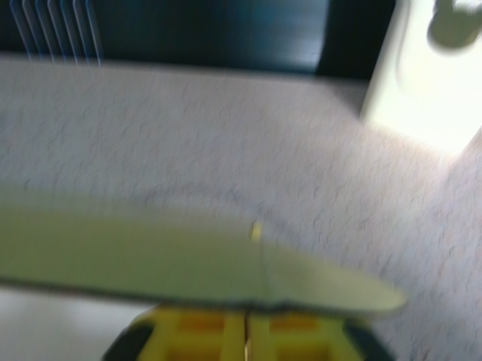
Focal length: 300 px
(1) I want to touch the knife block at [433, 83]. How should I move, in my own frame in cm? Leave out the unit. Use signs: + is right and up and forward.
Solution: 18.4, 3.4, 23.1
